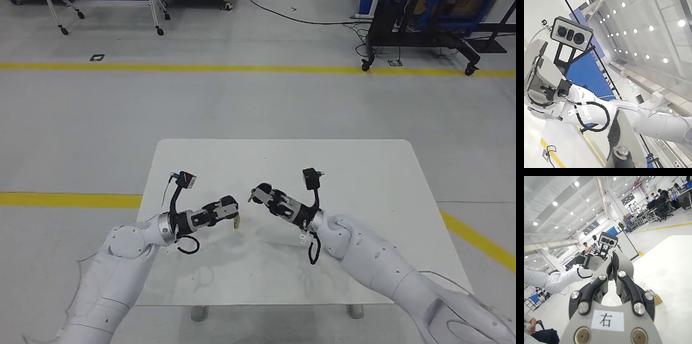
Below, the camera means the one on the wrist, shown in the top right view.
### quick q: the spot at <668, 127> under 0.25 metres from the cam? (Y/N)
N

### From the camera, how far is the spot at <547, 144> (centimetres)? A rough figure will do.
185 centimetres

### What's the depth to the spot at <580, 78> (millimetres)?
3029 millimetres

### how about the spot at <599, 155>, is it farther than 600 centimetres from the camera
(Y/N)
N

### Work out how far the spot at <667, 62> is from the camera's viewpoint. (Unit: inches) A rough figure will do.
239 inches

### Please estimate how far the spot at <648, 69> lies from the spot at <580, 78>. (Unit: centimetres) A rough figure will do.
443 centimetres

